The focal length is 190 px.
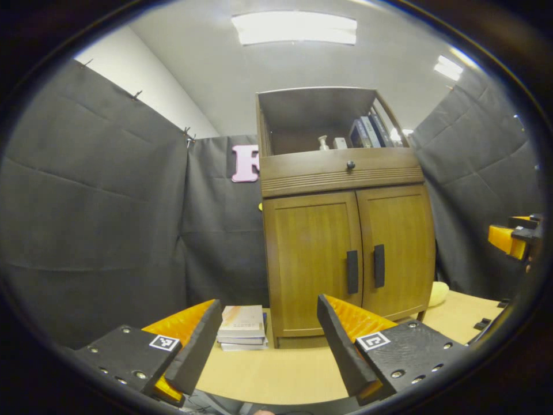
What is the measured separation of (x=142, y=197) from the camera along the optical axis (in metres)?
0.941

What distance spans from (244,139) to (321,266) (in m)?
1.321

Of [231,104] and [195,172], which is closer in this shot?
[195,172]

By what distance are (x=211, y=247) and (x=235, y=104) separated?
2.036 metres

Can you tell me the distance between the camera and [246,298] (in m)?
1.189

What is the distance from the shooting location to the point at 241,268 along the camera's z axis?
1223 mm

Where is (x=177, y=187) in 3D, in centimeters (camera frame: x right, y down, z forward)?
(-76.6, -18.4, 128.1)

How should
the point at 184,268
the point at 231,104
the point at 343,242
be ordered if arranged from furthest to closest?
1. the point at 231,104
2. the point at 184,268
3. the point at 343,242

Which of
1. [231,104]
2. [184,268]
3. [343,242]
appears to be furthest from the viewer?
[231,104]

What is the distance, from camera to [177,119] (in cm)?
148.1

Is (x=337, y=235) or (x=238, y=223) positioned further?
(x=238, y=223)

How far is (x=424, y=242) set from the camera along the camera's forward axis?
52.1 cm

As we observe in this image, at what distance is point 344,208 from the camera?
1.986 ft

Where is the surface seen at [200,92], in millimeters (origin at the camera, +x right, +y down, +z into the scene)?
(-948, -1692, 1791)

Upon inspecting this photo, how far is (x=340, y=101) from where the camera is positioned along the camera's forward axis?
2.601ft

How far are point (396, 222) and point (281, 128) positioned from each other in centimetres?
89.1

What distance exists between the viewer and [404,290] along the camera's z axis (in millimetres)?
498

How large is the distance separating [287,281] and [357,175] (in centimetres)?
48.1

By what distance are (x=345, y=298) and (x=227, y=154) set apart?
54.39 inches

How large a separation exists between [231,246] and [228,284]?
32.6 centimetres

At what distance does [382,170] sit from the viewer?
0.585m

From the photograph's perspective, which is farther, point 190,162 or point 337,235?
point 190,162

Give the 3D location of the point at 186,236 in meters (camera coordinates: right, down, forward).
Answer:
(-0.668, 0.240, 1.238)
